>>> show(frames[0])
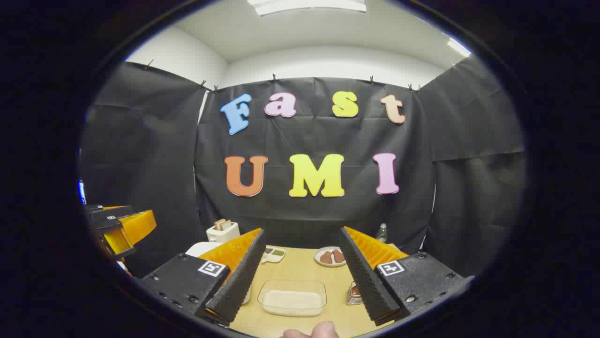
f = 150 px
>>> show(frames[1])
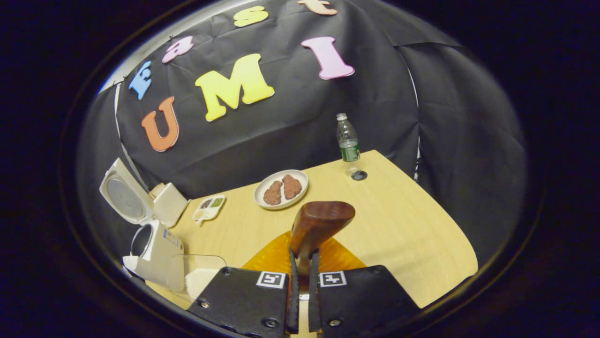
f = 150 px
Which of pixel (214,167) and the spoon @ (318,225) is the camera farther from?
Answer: pixel (214,167)
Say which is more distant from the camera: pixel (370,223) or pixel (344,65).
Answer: pixel (344,65)
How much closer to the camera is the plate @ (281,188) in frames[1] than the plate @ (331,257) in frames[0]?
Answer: 6.3 inches
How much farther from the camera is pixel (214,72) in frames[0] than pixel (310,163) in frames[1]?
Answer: 18.9 inches
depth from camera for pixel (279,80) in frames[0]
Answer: approximately 41.3 inches
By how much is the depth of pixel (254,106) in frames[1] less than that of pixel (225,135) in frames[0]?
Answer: 16.3 inches
